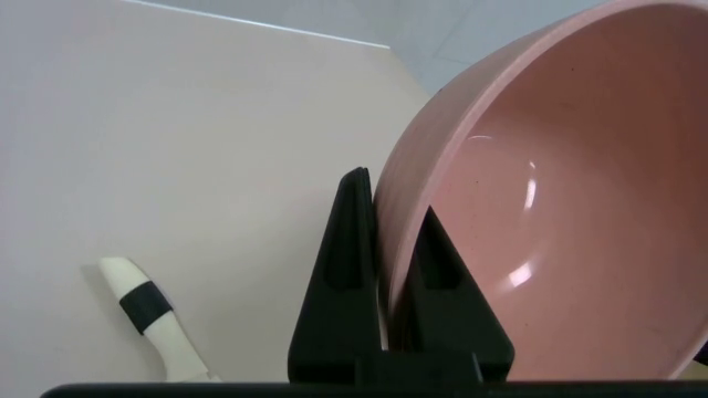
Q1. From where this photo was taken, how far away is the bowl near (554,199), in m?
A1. 0.16 m.

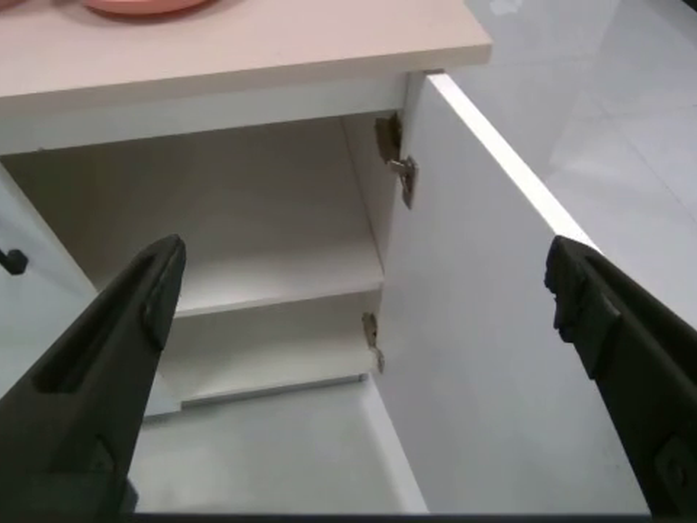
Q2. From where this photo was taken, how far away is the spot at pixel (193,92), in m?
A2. 0.34 m.

